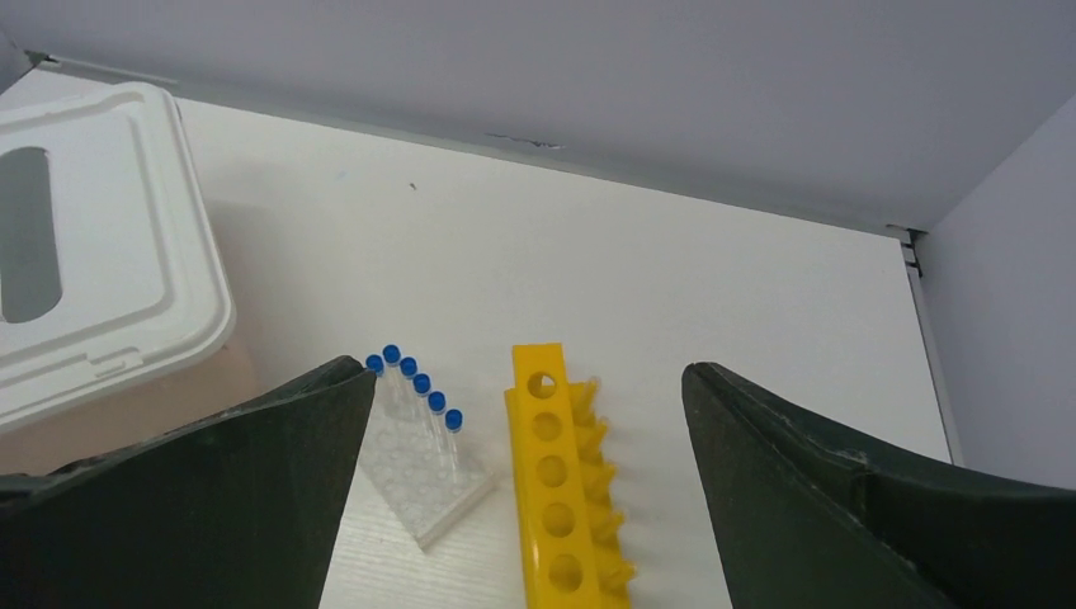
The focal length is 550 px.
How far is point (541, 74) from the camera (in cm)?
61.1
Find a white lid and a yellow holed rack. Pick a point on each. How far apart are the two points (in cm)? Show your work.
White lid: at (140, 317), depth: about 33.8 cm
Yellow holed rack: at (576, 570), depth: about 34.3 cm
Offset across the image: about 31.5 cm
Depth offset = 34.3 - 33.8 = 0.5 cm
Total distance = sqrt(offset across the image^2 + depth offset^2) = sqrt(31.5^2 + 0.5^2) = 31.5 cm
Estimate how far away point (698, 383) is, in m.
0.14
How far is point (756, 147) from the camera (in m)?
0.63
